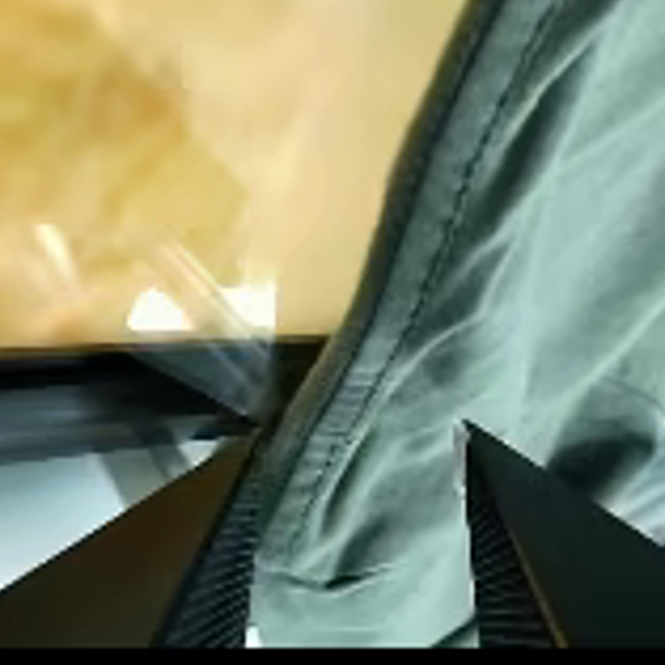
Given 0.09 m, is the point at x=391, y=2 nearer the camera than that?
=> no
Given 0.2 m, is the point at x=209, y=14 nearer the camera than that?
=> yes
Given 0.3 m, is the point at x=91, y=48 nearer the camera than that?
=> yes
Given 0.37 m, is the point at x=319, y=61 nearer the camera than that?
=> yes
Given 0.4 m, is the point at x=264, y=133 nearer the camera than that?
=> yes
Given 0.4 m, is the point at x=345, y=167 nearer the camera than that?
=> yes
